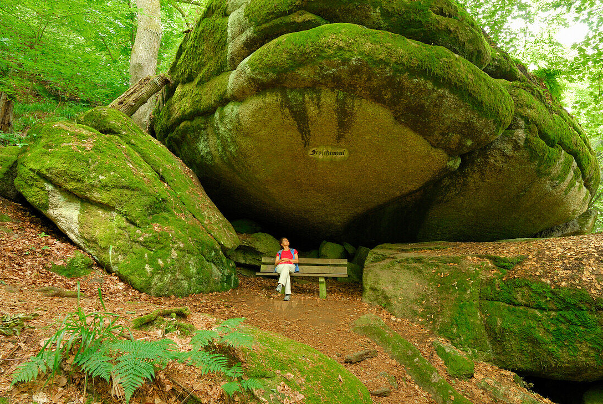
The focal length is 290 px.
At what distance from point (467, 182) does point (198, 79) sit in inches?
279

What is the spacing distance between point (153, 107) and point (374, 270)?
9.01 metres

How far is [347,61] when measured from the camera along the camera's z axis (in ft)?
16.3

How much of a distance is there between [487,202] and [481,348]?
163 inches

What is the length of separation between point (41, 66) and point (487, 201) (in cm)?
1178

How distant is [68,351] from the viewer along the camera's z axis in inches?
74.7

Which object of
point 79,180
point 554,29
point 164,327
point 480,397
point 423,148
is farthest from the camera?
point 554,29

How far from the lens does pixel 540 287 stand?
471 centimetres

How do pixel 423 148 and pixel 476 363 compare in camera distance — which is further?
pixel 423 148

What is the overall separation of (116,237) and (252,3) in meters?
5.07

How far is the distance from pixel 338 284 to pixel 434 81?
5424mm

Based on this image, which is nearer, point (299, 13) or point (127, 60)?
point (299, 13)

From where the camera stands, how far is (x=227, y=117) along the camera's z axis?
20.9 feet

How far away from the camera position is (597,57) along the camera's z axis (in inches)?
318

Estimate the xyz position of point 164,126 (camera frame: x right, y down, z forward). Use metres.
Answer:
(-3.95, -2.17, 8.33)

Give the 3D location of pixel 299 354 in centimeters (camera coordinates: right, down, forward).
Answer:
(-3, 169, 319)

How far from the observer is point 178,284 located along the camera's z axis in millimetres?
4947

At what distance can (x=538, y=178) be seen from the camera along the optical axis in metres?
6.94

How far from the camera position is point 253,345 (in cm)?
287

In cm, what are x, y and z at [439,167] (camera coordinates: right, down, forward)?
(316, -79, 662)

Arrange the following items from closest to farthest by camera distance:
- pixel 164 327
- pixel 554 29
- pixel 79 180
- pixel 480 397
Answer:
pixel 164 327
pixel 480 397
pixel 79 180
pixel 554 29

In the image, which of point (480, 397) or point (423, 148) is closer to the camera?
point (480, 397)

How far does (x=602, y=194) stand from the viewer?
11.8m
